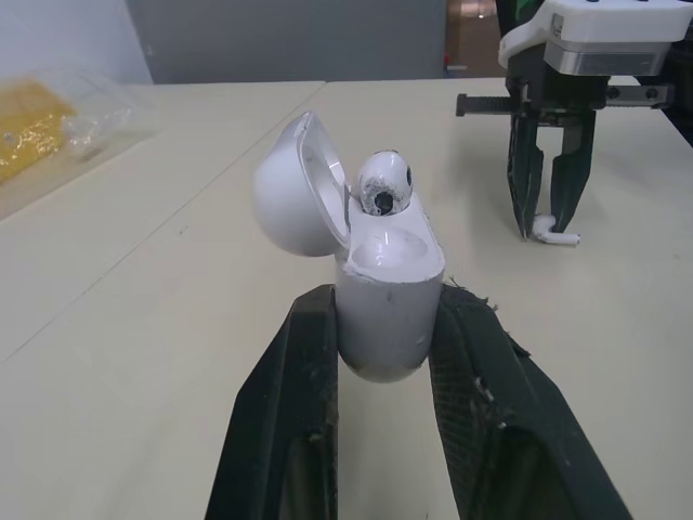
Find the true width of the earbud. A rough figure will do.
1 centimetre

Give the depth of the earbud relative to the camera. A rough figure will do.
8 centimetres

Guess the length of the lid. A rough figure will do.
3 centimetres

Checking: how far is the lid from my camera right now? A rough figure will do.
7 centimetres

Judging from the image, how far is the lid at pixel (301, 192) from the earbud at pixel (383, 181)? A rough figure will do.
2 centimetres

